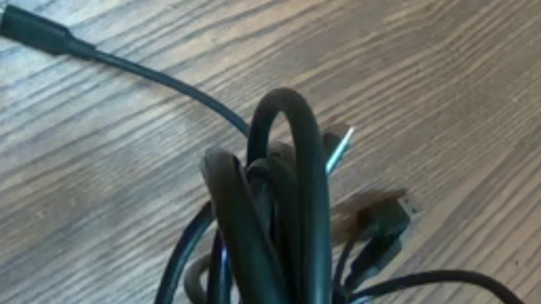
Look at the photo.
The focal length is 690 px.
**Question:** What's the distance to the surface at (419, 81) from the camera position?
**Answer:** 33.6 centimeters

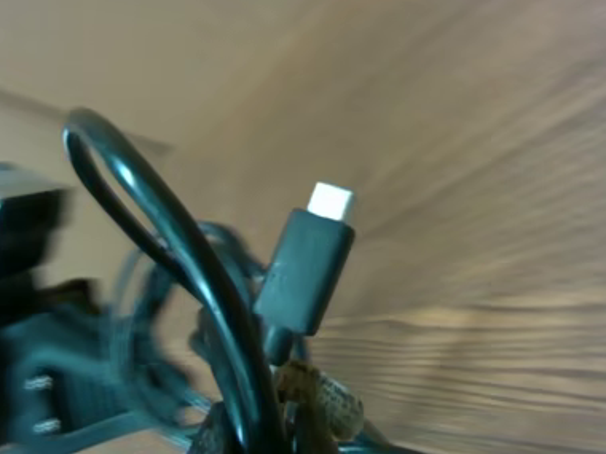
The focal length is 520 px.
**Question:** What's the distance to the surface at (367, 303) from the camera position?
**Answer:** 36.0 centimeters

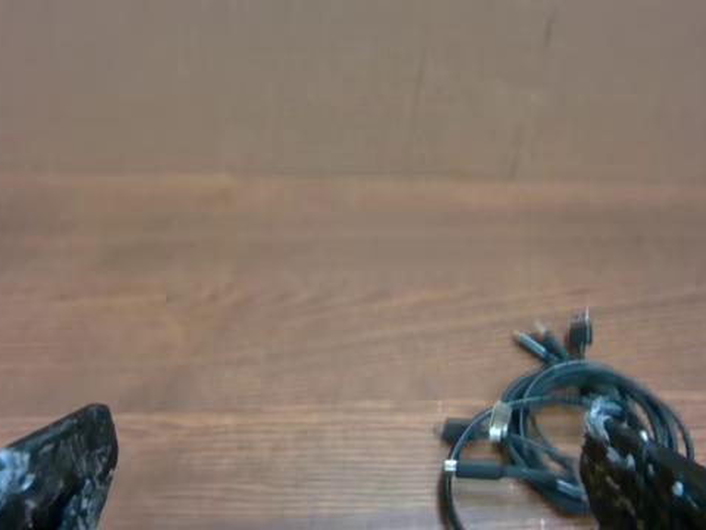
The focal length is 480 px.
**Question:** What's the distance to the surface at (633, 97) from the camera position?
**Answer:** 60.7 centimeters

